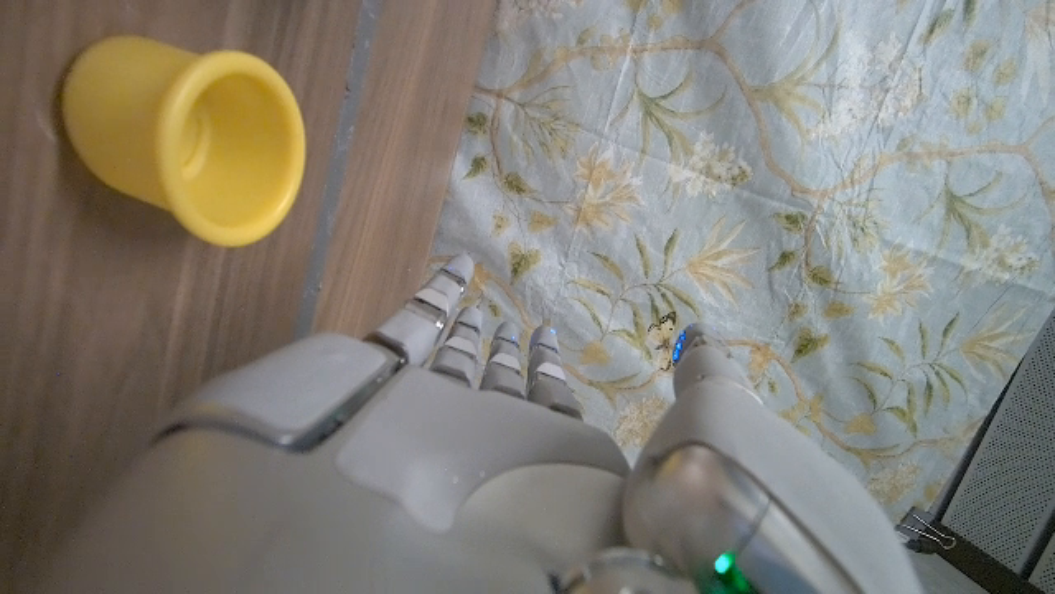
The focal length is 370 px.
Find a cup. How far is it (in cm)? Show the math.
Position in the image: (182, 117)
Endpoints: (144, 200), (230, 51)
Apparent size = √((230 − 144)² + (200 − 51)²) = 172 px
Real size ≈ 4.7 cm
Distance = focal length × real size / apparent size = 370 × 4.7 / 172 = 10.1 cm
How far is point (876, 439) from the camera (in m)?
0.574
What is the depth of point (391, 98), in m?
0.272
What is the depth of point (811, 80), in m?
0.447
